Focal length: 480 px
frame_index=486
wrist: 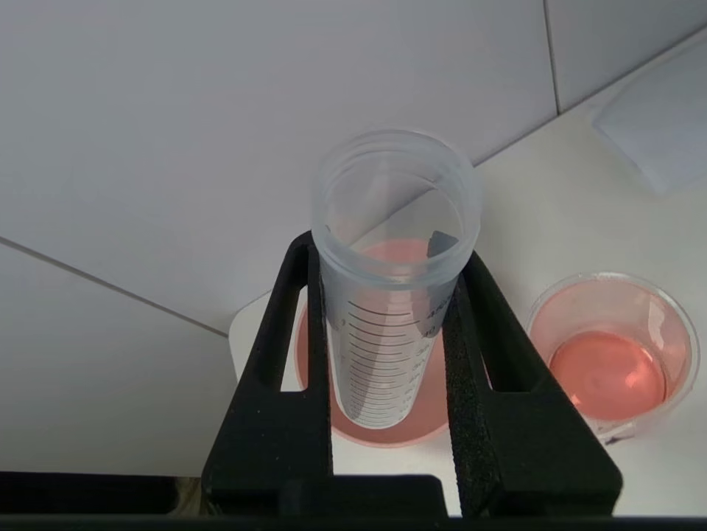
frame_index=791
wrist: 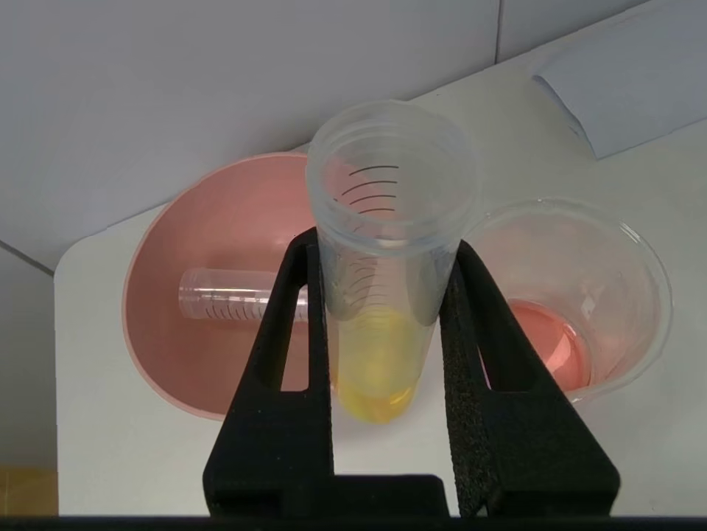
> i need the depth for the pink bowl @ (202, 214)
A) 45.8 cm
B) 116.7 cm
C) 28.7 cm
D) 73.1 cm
C
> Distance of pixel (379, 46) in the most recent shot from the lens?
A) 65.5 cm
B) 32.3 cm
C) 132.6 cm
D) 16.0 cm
B
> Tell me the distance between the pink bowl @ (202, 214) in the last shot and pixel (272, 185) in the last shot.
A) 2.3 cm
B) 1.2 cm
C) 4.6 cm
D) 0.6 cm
C
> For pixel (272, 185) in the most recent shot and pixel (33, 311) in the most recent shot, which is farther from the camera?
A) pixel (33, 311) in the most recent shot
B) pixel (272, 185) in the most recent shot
A
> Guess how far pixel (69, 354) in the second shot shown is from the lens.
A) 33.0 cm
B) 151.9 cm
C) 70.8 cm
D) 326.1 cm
A
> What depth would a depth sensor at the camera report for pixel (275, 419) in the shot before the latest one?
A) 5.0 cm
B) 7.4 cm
B
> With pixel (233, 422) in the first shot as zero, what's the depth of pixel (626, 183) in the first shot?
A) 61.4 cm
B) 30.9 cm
B
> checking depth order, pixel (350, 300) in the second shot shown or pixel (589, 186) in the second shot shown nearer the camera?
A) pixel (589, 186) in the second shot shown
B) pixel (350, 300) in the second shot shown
B
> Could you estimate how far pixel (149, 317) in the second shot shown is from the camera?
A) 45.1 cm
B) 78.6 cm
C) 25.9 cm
C
